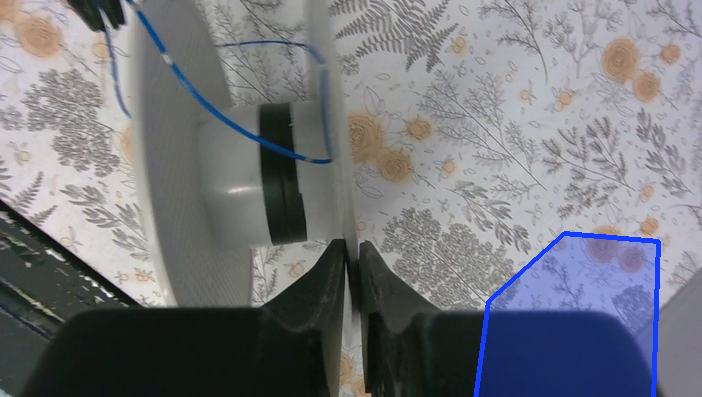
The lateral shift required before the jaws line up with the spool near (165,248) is 6.7 cm left.
